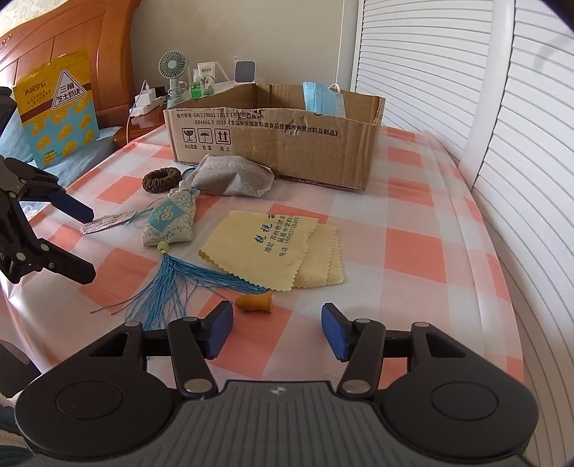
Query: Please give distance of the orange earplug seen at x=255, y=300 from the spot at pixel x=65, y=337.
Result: 14.6 centimeters
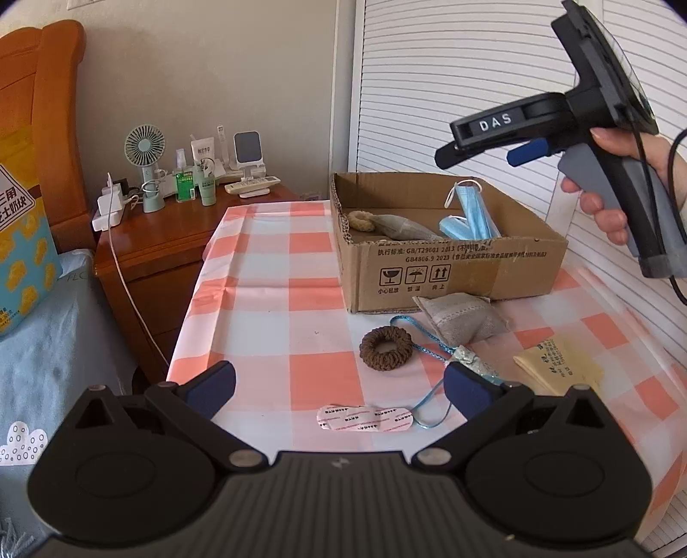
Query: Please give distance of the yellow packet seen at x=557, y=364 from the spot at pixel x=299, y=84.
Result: 101.8 centimeters
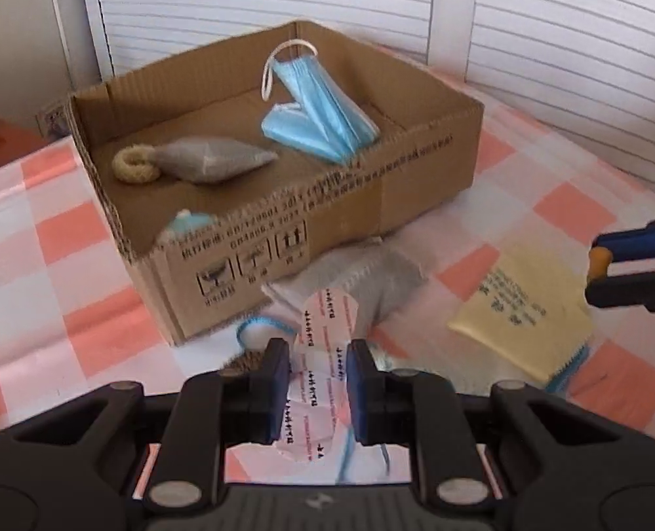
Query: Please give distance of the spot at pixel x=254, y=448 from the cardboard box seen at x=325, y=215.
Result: 13.7 centimeters
